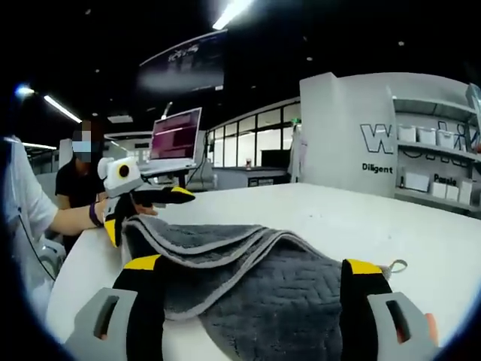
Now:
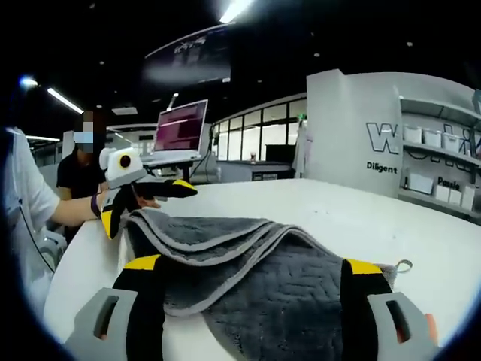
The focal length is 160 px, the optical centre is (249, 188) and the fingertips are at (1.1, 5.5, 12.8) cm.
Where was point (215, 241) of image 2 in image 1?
[210, 245]
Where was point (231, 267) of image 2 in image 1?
[225, 272]
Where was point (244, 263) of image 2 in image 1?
[238, 268]
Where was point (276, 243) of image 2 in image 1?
[269, 248]
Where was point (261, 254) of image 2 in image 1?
[255, 259]
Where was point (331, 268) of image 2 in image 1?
[325, 270]
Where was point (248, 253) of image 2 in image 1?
[242, 258]
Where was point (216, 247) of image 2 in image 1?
[211, 251]
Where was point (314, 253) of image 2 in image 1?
[308, 257]
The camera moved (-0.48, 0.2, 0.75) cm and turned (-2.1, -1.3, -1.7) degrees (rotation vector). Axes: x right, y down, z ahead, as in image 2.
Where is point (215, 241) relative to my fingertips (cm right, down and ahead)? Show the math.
In image 1: (210, 245)
Lens distortion: small
Without the rotation = (210, 245) rotated by (2.1, 1.3, 1.7) degrees = (213, 237)
Shift in y = 237 - 241 = -4 px, too small to triangulate
Depth by eye: about 15.3 cm
Right of the camera: about -3.5 cm
Down from the camera: about 5.4 cm
Offset = (right, down, depth) - fingertips = (-3.5, 5.4, 15.3) - (1.1, 5.5, 12.8) = (-4.6, -0.1, 2.5) cm
Between the fingers? no
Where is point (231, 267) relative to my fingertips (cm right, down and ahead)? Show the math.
In image 1: (225, 272)
Lens distortion: too large to triangulate
Depth by eye: about 13.8 cm
Right of the camera: about -1.8 cm
Down from the camera: about 7.5 cm
Offset = (right, down, depth) - fingertips = (-1.8, 7.5, 13.8) - (1.1, 5.5, 12.8) = (-2.9, 2.0, 1.0) cm
Between the fingers? no
